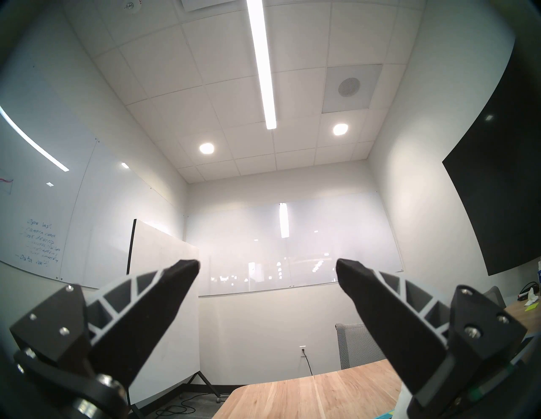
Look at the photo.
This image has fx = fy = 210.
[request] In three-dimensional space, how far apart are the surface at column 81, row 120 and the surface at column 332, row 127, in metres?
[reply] Just about 2.707 m.
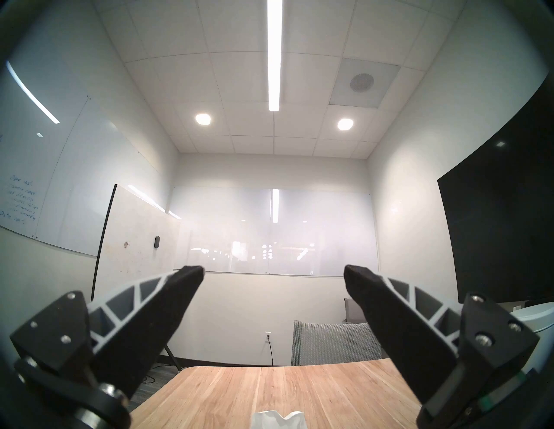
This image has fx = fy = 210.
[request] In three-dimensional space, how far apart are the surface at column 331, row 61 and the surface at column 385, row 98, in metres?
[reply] Just about 0.801 m.
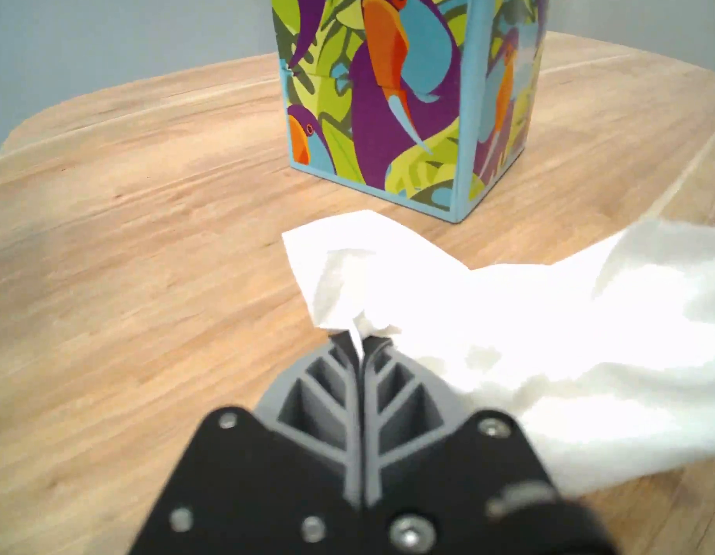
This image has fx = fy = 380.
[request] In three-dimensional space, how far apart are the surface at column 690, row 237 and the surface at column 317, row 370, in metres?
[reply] Just about 0.158 m.
